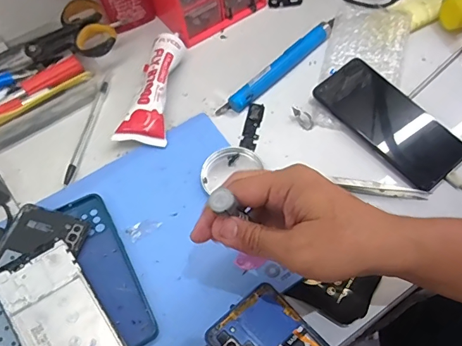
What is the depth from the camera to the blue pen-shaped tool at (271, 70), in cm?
49.5
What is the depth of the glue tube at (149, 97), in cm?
46.7
